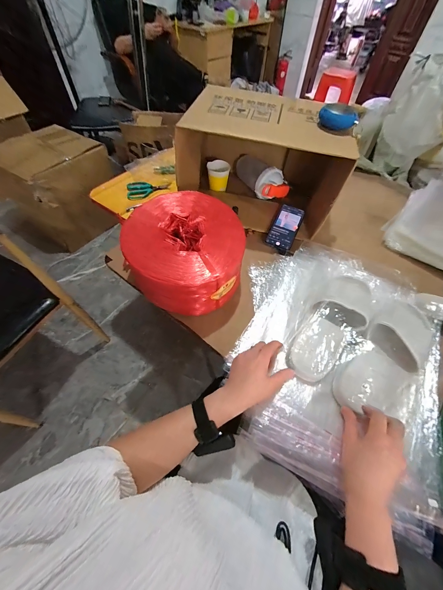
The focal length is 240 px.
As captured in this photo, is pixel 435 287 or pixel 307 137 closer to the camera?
pixel 307 137

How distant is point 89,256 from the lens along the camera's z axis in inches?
62.51

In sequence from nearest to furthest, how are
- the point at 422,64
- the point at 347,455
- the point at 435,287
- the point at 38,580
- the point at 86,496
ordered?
the point at 38,580 < the point at 86,496 < the point at 347,455 < the point at 435,287 < the point at 422,64

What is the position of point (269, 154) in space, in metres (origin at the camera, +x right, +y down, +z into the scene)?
(0.163, -0.475, 0.797)

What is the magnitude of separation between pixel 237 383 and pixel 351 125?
0.625 m

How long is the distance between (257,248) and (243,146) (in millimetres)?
397

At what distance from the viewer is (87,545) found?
19.8 cm

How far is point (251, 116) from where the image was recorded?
57.7 cm

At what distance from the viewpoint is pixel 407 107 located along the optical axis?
1.897m

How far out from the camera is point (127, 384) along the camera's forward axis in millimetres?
1097

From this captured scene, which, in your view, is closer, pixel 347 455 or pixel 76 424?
pixel 347 455

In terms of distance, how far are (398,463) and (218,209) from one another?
1.862 ft

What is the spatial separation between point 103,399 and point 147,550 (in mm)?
1002

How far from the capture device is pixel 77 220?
1493 mm

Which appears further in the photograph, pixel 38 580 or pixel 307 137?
pixel 307 137

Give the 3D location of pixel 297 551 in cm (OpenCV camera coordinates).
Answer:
(12.5, 42.6, 39.1)

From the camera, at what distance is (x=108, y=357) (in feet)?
3.923

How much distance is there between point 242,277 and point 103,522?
48.4 cm

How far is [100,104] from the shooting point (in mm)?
1841

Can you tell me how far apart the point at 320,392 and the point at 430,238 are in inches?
23.25

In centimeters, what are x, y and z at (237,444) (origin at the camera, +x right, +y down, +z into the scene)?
(3.3, 31.5, 49.6)

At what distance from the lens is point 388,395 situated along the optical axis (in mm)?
444

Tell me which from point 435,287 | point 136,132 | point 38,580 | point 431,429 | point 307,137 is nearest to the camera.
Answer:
point 38,580
